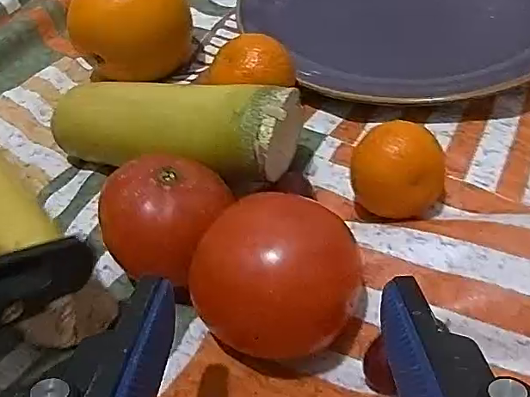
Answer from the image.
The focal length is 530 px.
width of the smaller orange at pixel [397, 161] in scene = 33 mm.
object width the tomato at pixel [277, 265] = 46 mm.
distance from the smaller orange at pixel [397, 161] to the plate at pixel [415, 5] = 130 mm.
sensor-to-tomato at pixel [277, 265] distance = 136 mm.
